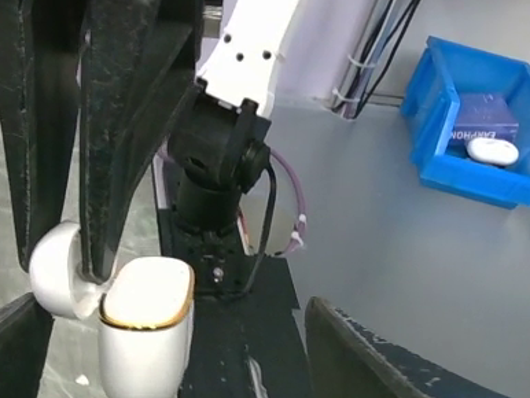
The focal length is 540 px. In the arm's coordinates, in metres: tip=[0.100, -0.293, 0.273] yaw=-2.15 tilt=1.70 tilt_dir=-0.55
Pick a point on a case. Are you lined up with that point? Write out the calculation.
Case: pixel (147, 350)
Going straight down, the gripper lands at: (177, 307)
Gap right in the picture ≈ -0.007 m
Gap up in the picture ≈ -0.022 m
Picture right, in the arm's axes = (cos(yaw), sin(yaw)) = (cos(-2.15), sin(-2.15)) = (-0.547, -0.837)
Picture up, in the arm's axes = (-sin(yaw), cos(yaw)) = (0.837, -0.547)
Move = gap right × picture right + gap up × picture up = -0.007 × (-0.547, -0.837) + (-0.022) × (0.837, -0.547) = (-0.015, 0.018) m
Goal = tip + move = (0.100, -0.293) + (-0.015, 0.018) = (0.085, -0.275) m
Length of the move = √((-0.015)² + 0.018²) = 0.023 m
Lined up (within 0.02 m)? 0.023 ≥ 0.02, so no
